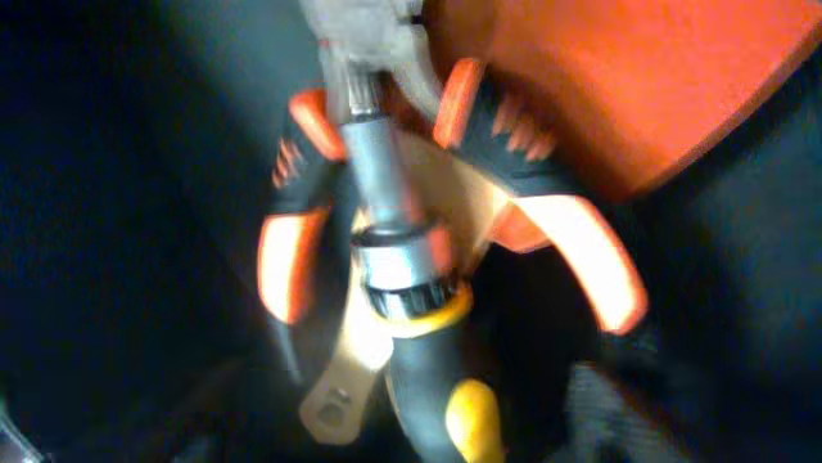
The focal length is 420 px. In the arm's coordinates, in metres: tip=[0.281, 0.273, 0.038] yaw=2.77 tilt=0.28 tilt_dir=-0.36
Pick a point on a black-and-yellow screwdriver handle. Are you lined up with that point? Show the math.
Black-and-yellow screwdriver handle: at (430, 373)
Where the gripper would land: (415, 361)
Gap right in the image ≈ 0.003 m
Gap up in the image ≈ -0.003 m
Image right, in the arm's axes = (cos(yaw), sin(yaw)) = (cos(2.77), sin(2.77)) = (-0.932, 0.363)
Image up, in the arm's axes = (-sin(yaw), cos(yaw)) = (-0.363, -0.932)
Move = gap right × image right + gap up × image up = 0.003 × (-0.932, 0.363) + (-0.003) × (-0.363, -0.932) = (-0.002, 0.004) m
New position = tip + move = (0.281, 0.273) + (-0.002, 0.004) = (0.279, 0.277) m
Length of the move = √((-0.002)² + 0.004²) = 0.004 m
Lined up (within 0.02 m)? 0.004 < 0.02, so yes
